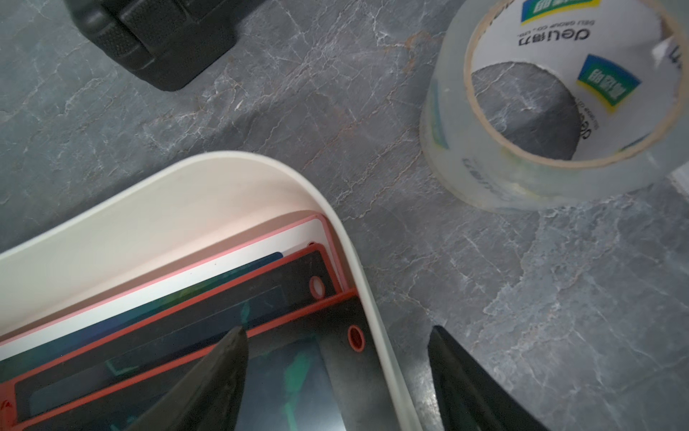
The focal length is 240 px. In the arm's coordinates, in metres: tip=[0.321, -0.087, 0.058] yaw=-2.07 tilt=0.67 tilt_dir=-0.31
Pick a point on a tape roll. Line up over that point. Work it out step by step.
Tape roll: at (501, 178)
Spot straight below the gripper: (344, 338)
Gap right in the image ≈ 0.068 m
Gap up in the image ≈ 0.063 m
Image right, in the arm's axes = (cos(yaw), sin(yaw)) = (cos(-2.07), sin(-2.07)) = (-0.479, -0.878)
Image up, in the arm's axes = (-sin(yaw), cos(yaw)) = (0.878, -0.479)
Move = gap right × image right + gap up × image up = 0.068 × (-0.479, -0.878) + 0.063 × (0.878, -0.479) = (0.023, -0.090) m
New position = tip + move = (0.321, -0.087) + (0.023, -0.090) = (0.344, -0.177) m
Distance to move = √(0.023² + (-0.090)²) = 0.093 m
Lined up before the move (within 0.02 m)? 0.093 ≥ 0.02, so no
